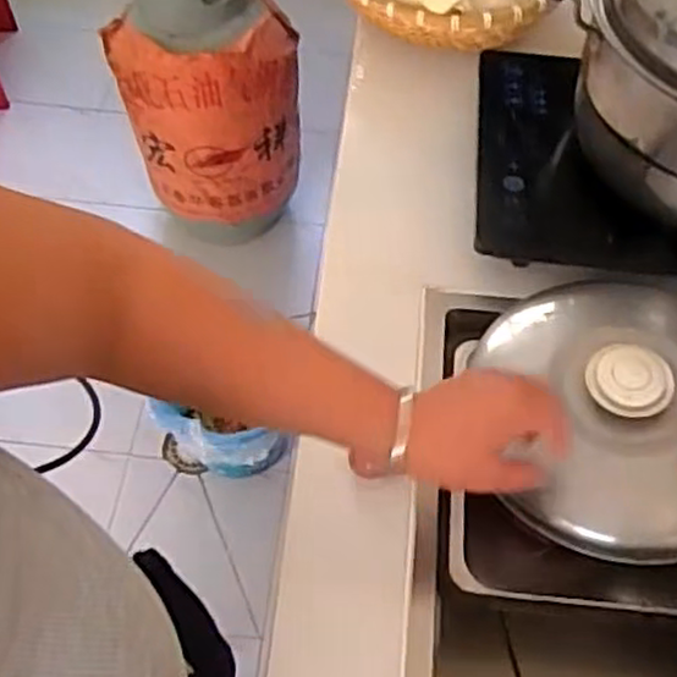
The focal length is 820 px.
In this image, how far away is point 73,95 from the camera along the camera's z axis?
2.050m

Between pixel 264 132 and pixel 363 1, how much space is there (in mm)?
665

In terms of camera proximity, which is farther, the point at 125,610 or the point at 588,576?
the point at 588,576

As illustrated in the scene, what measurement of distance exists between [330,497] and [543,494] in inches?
7.18

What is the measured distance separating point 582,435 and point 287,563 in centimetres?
27.4

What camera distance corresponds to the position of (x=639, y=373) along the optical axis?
64.9 cm

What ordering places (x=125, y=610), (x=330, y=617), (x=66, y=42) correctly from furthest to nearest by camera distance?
1. (x=66, y=42)
2. (x=330, y=617)
3. (x=125, y=610)

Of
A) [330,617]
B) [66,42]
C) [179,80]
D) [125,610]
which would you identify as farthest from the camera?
[66,42]

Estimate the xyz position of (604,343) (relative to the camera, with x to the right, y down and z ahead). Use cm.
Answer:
(22.7, 0.4, 69.5)

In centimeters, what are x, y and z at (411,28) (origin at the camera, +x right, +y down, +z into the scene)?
(8.0, -34.0, 88.0)

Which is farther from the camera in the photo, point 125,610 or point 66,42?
point 66,42

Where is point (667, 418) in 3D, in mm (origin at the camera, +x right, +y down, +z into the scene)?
(267, 64, 660)

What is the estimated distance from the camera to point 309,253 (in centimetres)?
197.6

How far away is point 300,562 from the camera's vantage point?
719 mm

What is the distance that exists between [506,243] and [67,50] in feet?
5.658

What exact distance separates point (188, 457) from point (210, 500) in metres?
0.089

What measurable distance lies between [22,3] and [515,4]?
175.1 cm

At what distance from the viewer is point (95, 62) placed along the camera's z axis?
80.80 inches

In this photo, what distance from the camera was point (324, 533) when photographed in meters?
0.717

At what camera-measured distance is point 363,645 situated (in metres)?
0.701

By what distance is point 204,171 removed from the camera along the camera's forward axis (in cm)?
153.9

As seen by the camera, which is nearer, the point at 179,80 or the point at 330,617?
the point at 330,617

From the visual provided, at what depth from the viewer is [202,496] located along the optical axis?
153.2cm
